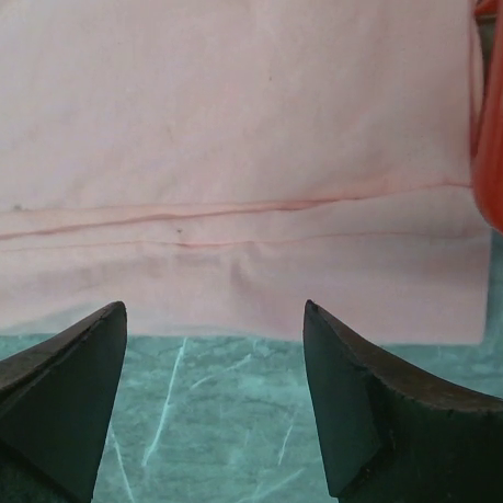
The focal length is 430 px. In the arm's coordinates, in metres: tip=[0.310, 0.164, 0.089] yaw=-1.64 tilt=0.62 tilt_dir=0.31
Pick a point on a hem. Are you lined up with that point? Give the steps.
Hem: pixel (175, 219)
Going straight down, the gripper lands at: (258, 252)
Offset right in the picture ~ -0.044 m
Offset up in the picture ~ 0.016 m
Picture right, in the arm's axes = (cos(yaw), sin(yaw)) = (cos(-1.64), sin(-1.64)) = (-0.069, -0.998)
Picture up, in the arm's axes = (-sin(yaw), cos(yaw)) = (0.998, -0.069)
Move = offset right * picture right + offset up * picture up = -0.044 * (-0.069, -0.998) + 0.016 * (0.998, -0.069) = (0.019, 0.043) m
New position = tip + move = (0.310, 0.164) + (0.019, 0.043) = (0.329, 0.207) m
Distance to move = sqrt(0.019**2 + 0.043**2) = 0.047 m
Lined up (within 0.02 m)? 0.047 >= 0.02, so no
